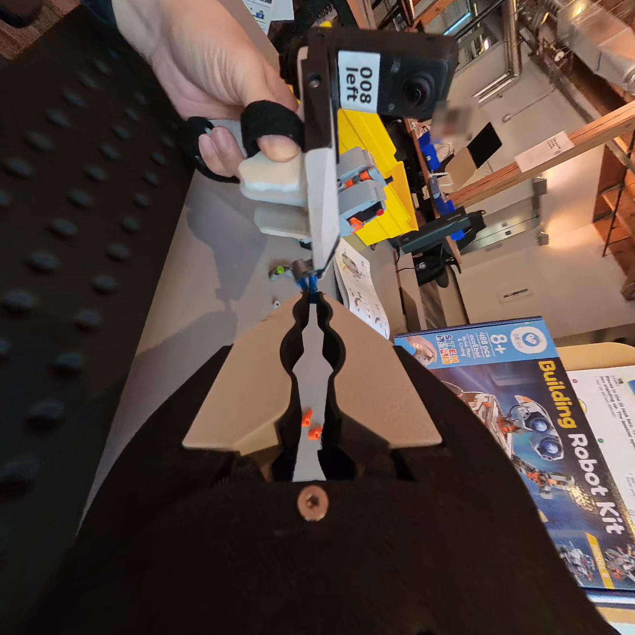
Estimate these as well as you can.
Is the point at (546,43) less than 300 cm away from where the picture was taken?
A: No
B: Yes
A

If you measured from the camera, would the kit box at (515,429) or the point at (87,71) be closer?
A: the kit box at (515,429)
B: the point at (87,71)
B

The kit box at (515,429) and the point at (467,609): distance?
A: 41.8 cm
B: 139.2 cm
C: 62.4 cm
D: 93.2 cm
A

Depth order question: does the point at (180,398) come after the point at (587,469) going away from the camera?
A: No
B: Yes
A

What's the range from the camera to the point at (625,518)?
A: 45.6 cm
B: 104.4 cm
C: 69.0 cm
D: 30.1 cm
D

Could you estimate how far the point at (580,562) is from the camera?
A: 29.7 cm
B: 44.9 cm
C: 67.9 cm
A

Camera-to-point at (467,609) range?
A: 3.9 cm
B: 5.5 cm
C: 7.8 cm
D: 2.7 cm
A

